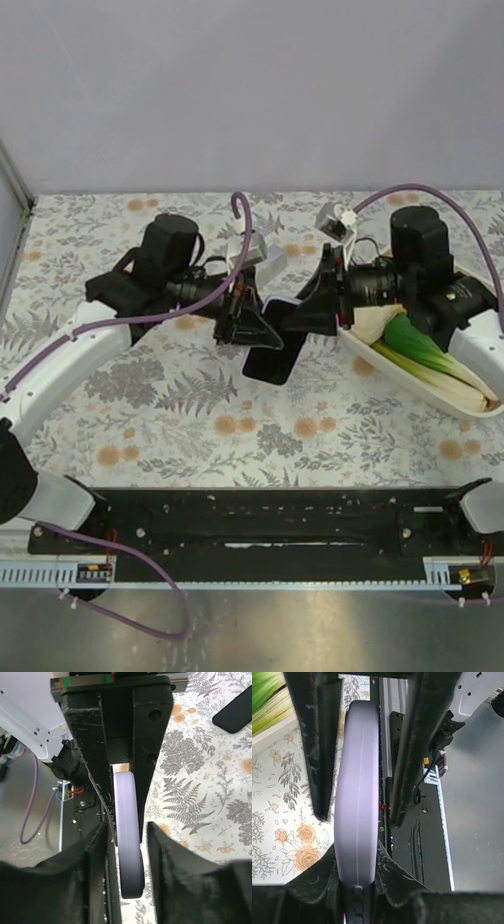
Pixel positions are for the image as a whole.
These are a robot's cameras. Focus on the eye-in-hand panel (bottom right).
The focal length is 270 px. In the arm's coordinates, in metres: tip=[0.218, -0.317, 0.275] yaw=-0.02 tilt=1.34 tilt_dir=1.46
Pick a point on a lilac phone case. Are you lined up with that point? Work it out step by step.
Lilac phone case: at (356, 827)
Where the gripper would land if it went straight down: (357, 844)
Offset right in the picture ≈ -0.029 m
Offset up in the picture ≈ -0.022 m, after correcting for the viewing angle (in raw pixels, the point is above the landing spot)
Picture right, in the arm's axes = (cos(yaw), sin(yaw)) = (cos(-0.02), sin(-0.02)) = (1.000, -0.020)
Picture up, in the arm's axes = (-sin(yaw), cos(yaw)) = (0.020, 1.000)
Move = offset right × picture right + offset up × picture up = -0.029 × (1.000, -0.020) + (-0.022) × (0.020, 1.000) = (-0.029, -0.021) m
Target = tip + move = (0.218, -0.317) + (-0.029, -0.021) = (0.189, -0.338) m
Length of the move = √((-0.029)² + (-0.021)²) = 0.036 m
Lined up (within 0.02 m)? 0.036 ≥ 0.02, so no
